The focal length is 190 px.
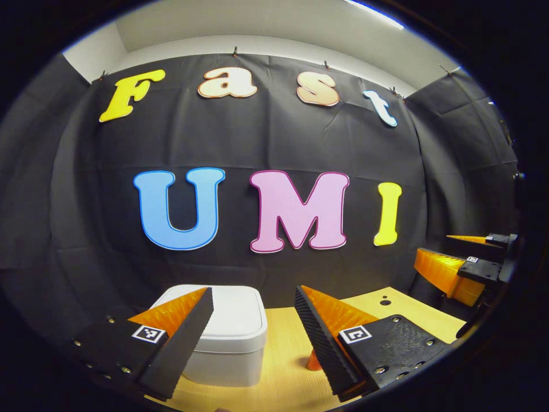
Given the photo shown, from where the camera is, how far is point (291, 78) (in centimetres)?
61.4

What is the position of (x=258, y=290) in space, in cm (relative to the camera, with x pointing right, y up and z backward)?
(-5.3, -36.5, -62.3)

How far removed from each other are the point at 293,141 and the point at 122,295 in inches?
40.06

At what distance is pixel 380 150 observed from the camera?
0.68 m

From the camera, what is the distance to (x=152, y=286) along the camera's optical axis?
1.779 feet

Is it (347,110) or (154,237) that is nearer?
(154,237)

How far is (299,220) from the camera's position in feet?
2.02

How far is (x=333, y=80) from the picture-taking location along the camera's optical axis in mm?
648

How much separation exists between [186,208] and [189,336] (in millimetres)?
532

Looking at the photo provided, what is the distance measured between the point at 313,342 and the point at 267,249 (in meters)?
0.53

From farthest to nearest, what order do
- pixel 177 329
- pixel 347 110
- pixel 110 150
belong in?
pixel 347 110
pixel 110 150
pixel 177 329

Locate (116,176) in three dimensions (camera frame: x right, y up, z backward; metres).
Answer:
(-0.564, 0.130, -0.469)

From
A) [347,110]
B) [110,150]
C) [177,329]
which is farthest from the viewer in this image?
[347,110]

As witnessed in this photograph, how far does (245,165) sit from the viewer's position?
57.7 cm

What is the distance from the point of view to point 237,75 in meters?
0.56

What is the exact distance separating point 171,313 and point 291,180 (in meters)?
0.56

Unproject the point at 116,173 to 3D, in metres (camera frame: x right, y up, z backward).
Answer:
(-0.564, 0.144, -0.468)

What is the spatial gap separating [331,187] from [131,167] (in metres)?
0.72

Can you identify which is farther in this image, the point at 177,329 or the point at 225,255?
the point at 225,255

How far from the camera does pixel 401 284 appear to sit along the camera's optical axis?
77.6 cm

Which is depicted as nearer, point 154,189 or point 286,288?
point 154,189

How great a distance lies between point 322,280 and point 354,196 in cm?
39.4

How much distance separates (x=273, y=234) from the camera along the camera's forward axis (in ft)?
1.98
